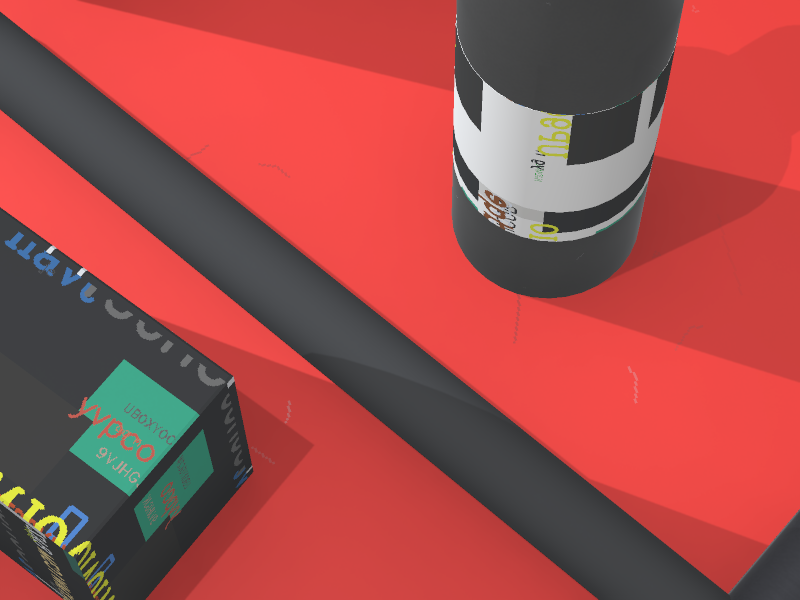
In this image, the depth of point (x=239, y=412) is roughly 605 mm.
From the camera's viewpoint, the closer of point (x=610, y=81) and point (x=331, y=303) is point (x=610, y=81).
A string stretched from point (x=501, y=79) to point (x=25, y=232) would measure 141 mm.
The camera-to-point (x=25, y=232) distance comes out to 601 mm.
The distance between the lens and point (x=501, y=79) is 566 mm.
